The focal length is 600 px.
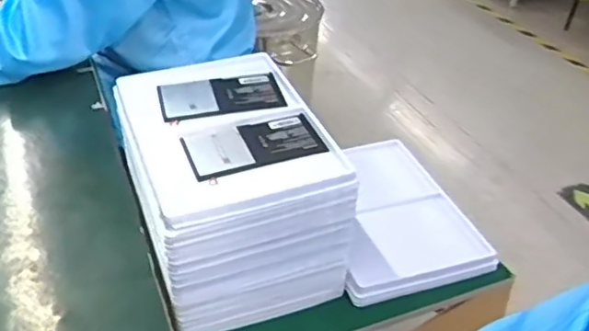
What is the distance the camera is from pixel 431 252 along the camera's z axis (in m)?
0.910

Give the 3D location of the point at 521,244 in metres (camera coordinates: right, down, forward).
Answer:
(0.685, 0.238, 1.813)

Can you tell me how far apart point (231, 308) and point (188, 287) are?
0.086 m

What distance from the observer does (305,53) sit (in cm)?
166.5

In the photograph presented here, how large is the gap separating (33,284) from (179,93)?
0.389 m

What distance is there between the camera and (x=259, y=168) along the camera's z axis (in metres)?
0.742

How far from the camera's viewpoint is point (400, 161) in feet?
3.553

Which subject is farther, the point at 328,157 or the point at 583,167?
the point at 583,167

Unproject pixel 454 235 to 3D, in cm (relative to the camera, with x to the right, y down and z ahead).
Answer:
(24.8, 10.9, 93.1)

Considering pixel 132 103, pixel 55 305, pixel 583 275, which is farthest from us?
pixel 583 275

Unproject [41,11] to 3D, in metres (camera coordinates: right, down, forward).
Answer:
(-0.337, -0.206, 0.801)

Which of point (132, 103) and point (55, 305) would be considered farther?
point (132, 103)

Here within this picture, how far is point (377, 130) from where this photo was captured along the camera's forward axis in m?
2.242

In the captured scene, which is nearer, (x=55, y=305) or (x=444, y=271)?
(x=55, y=305)

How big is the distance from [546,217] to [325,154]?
50.04 inches

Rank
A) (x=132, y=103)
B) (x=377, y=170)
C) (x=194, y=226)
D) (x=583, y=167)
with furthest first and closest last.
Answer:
(x=583, y=167) → (x=377, y=170) → (x=132, y=103) → (x=194, y=226)

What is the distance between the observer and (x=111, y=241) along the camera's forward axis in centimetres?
60.1

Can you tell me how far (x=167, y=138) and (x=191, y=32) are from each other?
0.876 ft

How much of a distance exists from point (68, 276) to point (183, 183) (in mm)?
197

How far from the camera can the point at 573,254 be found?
5.813 ft

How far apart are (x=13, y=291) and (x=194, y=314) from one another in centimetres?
27.2

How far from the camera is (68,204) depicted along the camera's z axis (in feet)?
2.076

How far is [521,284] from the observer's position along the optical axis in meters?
1.810
